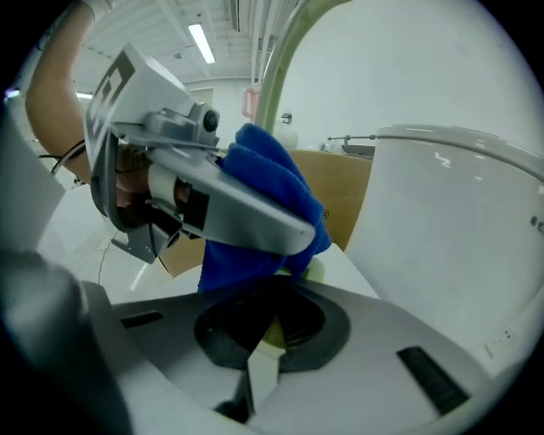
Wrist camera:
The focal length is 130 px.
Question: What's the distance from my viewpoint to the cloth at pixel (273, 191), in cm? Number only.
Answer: 8.9

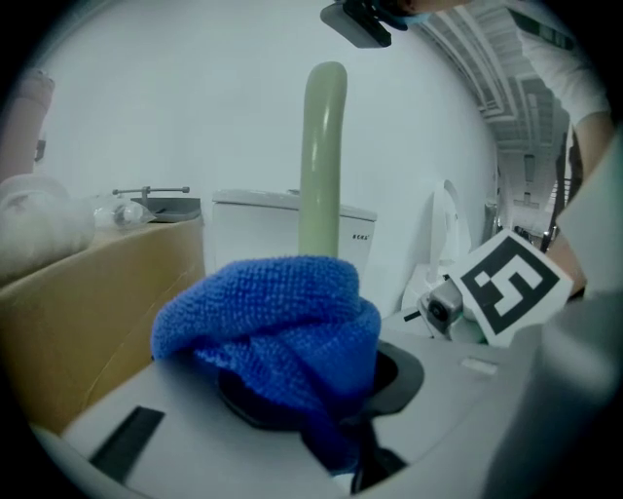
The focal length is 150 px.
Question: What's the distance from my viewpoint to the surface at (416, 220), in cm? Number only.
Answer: 67.1

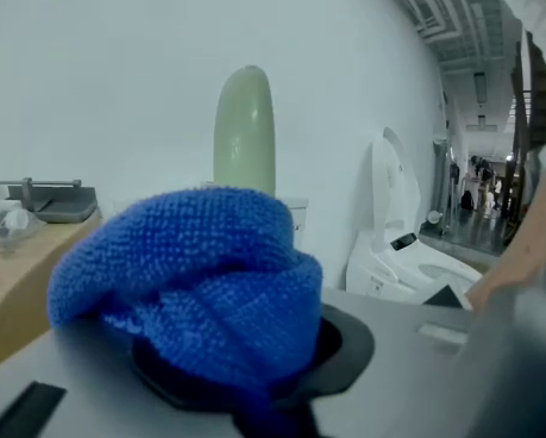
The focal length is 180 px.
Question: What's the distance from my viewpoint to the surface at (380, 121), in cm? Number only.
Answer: 80.0

